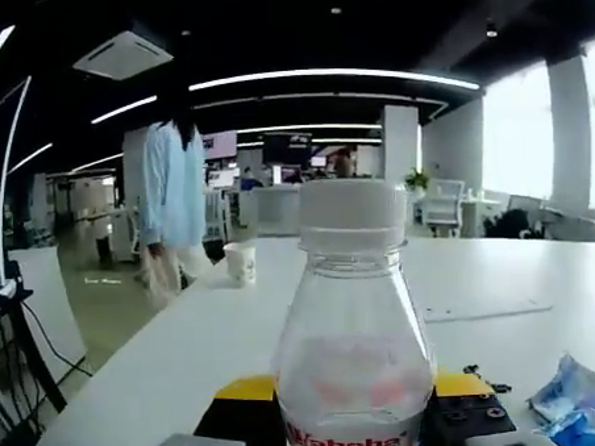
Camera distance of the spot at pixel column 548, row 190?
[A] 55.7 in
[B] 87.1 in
[B] 87.1 in
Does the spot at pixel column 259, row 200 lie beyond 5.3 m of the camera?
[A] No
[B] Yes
[A] No
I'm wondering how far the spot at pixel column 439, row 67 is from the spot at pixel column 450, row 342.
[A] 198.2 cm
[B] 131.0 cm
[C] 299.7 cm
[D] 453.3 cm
[D] 453.3 cm
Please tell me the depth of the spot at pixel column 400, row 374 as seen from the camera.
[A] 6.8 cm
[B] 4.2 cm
[A] 6.8 cm
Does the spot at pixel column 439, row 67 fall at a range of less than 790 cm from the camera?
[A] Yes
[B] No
[A] Yes
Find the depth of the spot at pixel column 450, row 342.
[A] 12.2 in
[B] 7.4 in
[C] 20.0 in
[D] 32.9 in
[A] 12.2 in
